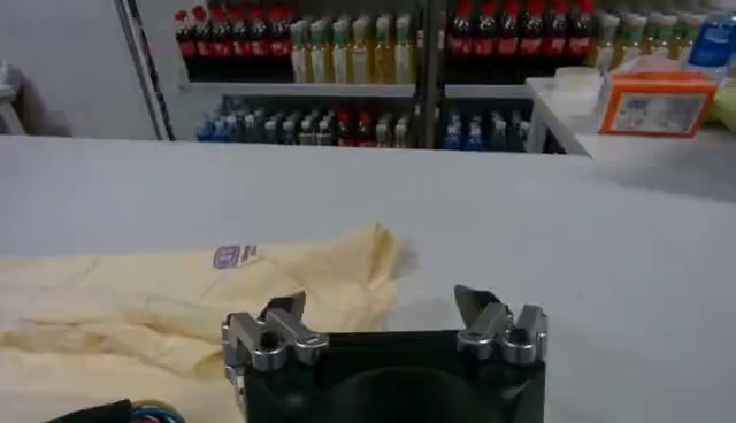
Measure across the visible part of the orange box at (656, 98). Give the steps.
Physical span ≈ 10.5 cm
Edges: (656, 71), (656, 135)
Span in the image = 135 - 71 = 64 px
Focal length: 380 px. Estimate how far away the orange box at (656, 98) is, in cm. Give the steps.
Distance = focal length * physical span / span in the image = 380 * 10.5 / 64 = 62.3 cm
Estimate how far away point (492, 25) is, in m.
1.186
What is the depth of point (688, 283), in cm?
34.0
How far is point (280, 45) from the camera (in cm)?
131.3
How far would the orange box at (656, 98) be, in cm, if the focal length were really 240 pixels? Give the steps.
Distance = focal length * physical span / span in the image = 240 * 10.5 / 64 = 39.4 cm
